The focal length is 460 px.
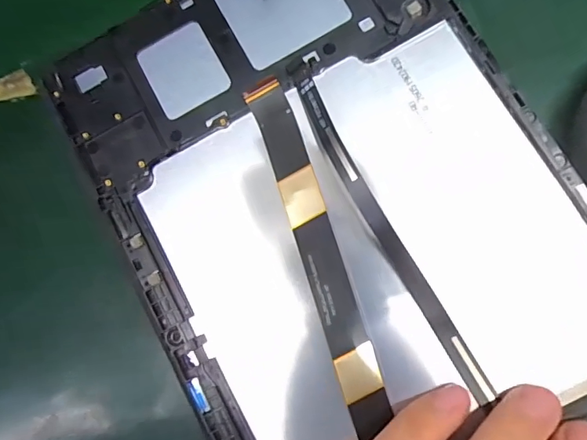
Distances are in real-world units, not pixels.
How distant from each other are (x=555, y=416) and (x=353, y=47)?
13.7cm

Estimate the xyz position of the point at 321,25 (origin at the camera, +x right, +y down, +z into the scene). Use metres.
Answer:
(0.010, -0.073, 0.173)

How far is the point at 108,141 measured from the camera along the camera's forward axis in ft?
0.562

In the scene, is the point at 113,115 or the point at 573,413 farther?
the point at 113,115

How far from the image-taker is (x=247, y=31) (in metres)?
0.175

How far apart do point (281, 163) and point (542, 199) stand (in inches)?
3.55

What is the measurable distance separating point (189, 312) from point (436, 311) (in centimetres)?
8.5

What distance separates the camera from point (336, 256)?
162 mm

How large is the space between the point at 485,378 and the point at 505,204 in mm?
58

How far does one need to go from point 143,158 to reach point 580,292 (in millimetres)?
158

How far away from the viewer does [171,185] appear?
0.618 feet

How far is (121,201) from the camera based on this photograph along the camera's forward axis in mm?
167

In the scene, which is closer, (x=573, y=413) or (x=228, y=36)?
(x=573, y=413)

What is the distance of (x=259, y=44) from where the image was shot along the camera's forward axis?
17.4 cm

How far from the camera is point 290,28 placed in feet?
0.571

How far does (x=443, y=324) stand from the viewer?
0.155 meters

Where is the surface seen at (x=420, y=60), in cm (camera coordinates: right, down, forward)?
(4.6, -5.8, 17.1)

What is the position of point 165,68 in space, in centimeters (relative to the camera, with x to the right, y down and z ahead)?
(-5.0, -5.9, 17.6)

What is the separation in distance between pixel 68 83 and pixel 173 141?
5.0cm

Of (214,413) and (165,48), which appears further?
(165,48)

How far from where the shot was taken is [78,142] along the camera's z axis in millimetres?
172
